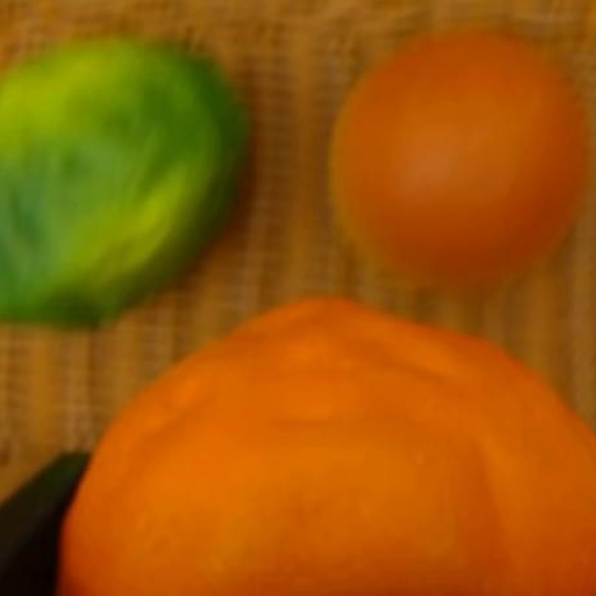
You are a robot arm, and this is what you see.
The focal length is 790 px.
Give me the range from the camera to the green fruit located at column 80, row 179. Give it in centimetres. -> 17.5
I'm about to grab the red-yellow peach-like fruit located at column 459, row 152. How wide is it in centimetres? -> 6.3
What's the camera depth reading for the red-yellow peach-like fruit located at column 459, row 152 in centimetres? -> 17.7
Judging from the image, how far is the green fruit located at column 80, row 179 from the red-yellow peach-like fruit located at column 459, row 152 in centimetres? -> 8.4
